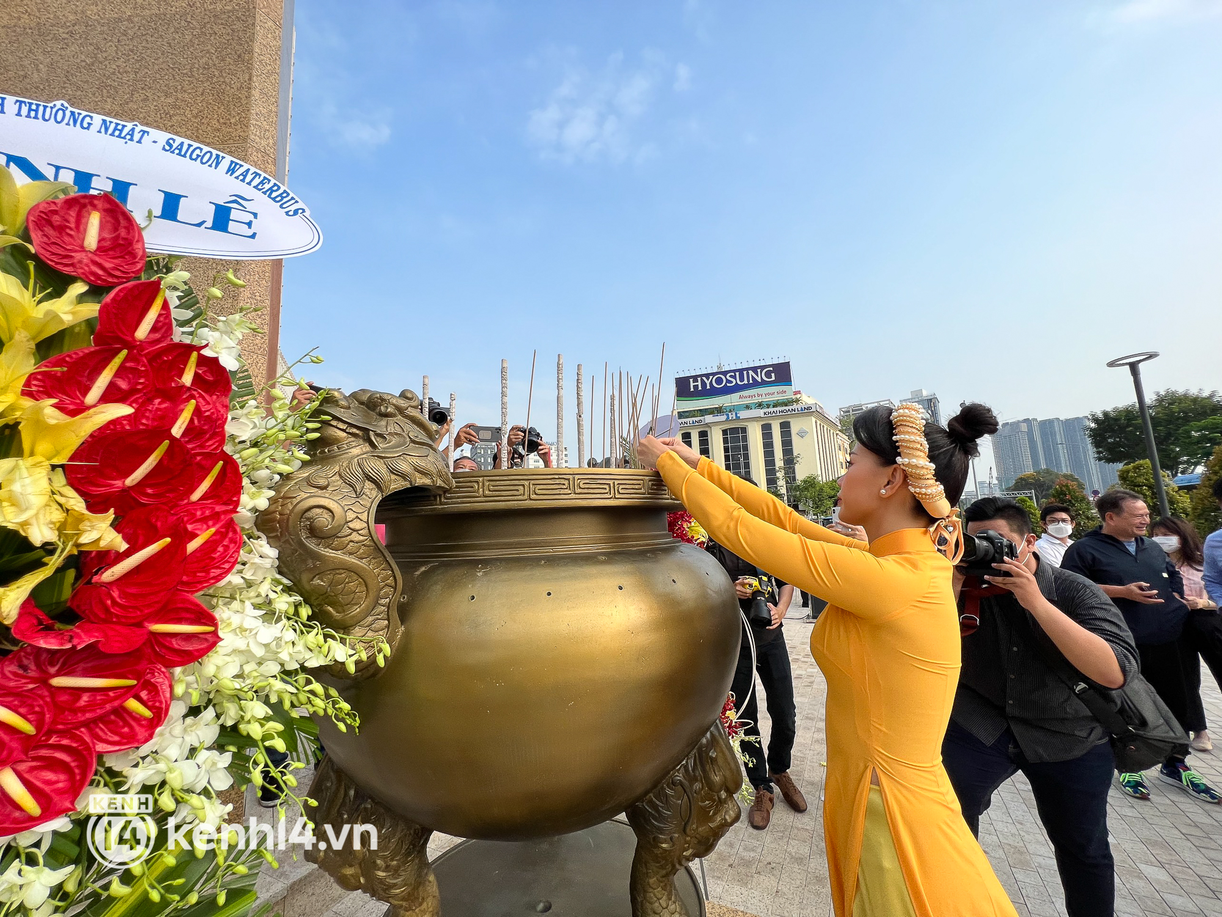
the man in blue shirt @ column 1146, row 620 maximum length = 159 cm.
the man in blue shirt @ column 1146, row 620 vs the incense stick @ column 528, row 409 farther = The man in blue shirt.
